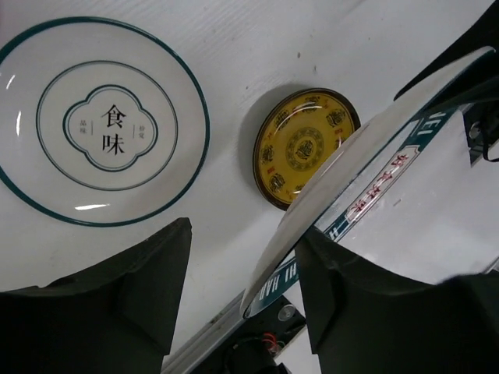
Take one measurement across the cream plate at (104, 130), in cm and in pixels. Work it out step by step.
Real size ≈ 17.9 cm
Edge pixels: (104, 19), (104, 226)
Apparent size = 226 - 19 = 207 px
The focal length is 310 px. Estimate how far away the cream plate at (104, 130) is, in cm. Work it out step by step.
Distance from the camera = focal length * real size / apparent size = 310 * 17.9 / 207 = 26.8 cm
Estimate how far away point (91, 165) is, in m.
0.277
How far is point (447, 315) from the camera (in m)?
0.037
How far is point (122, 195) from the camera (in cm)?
29.6
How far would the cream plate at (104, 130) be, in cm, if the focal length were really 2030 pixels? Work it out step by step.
Distance from the camera = focal length * real size / apparent size = 2030 * 17.9 / 207 = 175.5 cm
